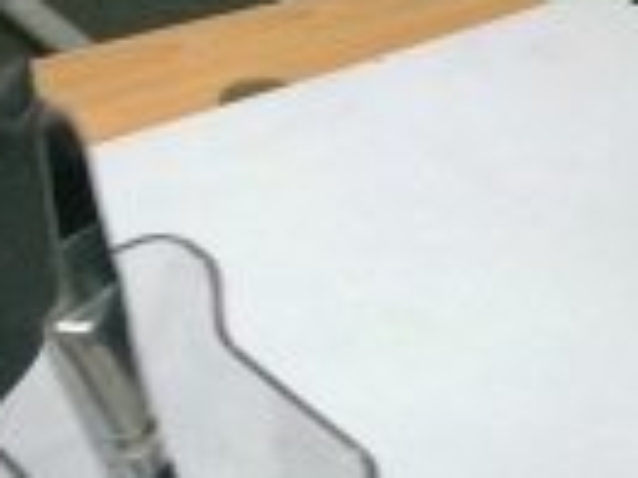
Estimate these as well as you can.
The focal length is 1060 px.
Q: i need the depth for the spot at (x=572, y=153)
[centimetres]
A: Around 45.5 cm.
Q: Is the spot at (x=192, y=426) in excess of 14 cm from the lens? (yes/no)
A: yes
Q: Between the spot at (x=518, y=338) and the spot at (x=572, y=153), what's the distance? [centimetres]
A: About 13.3 cm.
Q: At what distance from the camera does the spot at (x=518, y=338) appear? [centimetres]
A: I'd estimate 35.1 cm.
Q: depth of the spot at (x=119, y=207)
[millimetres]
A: About 380 mm.
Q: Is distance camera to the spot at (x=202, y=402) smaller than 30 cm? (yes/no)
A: yes
